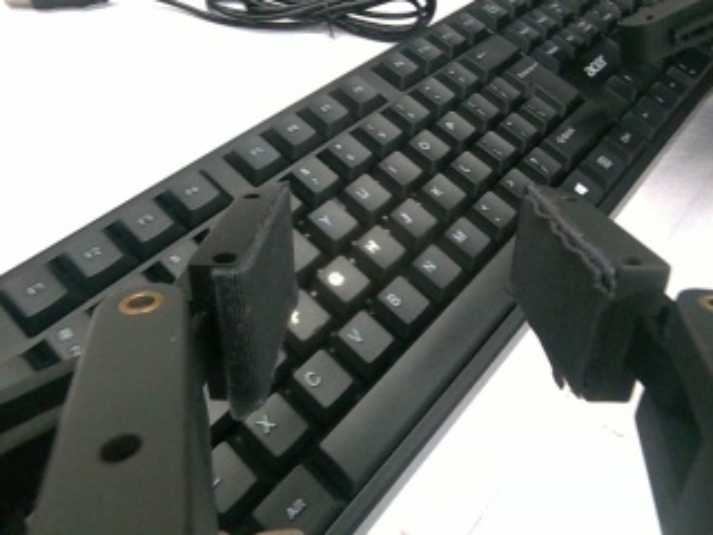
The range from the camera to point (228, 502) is 12.5 cm.
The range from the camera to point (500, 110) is 22.1 cm.
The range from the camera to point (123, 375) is 6.4 cm.
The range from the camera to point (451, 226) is 18.0 cm.
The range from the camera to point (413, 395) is 14.7 cm.
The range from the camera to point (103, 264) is 15.2 cm.
